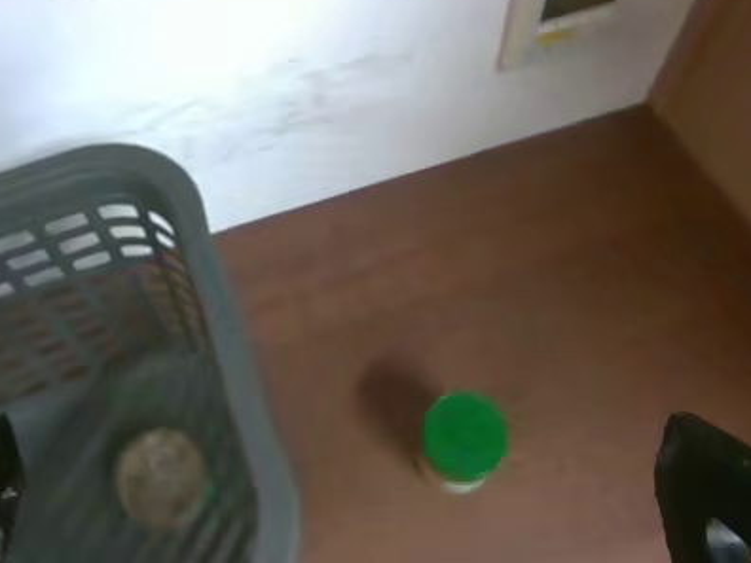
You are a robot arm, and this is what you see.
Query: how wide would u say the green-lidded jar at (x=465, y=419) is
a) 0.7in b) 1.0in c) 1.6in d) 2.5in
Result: d
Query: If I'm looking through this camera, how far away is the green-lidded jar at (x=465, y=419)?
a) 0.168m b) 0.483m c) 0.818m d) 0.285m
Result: b
